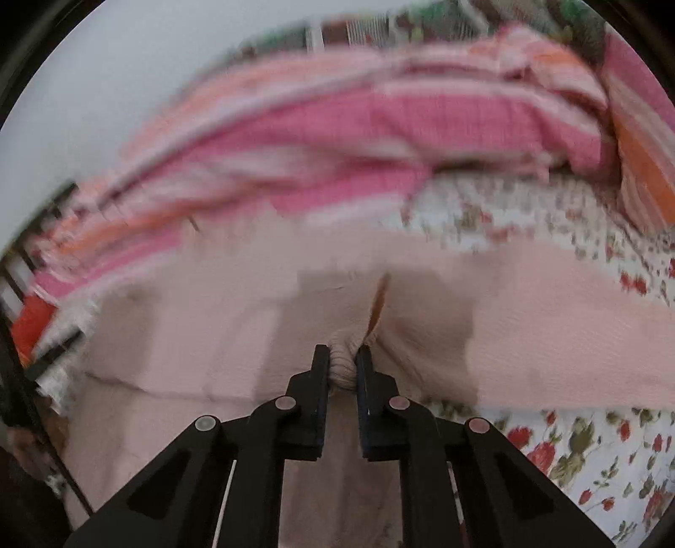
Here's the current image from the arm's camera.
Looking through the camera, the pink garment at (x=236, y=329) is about 18.5 cm away.
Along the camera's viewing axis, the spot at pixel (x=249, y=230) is 27.9 cm out.
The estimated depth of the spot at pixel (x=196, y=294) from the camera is 23.5 cm.
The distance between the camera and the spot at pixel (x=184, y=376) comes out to 16.1 cm.
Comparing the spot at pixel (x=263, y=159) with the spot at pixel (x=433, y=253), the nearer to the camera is the spot at pixel (x=433, y=253).
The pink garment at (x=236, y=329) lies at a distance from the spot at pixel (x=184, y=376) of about 5.7 cm.
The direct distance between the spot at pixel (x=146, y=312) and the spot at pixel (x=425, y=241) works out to 31.3 cm.
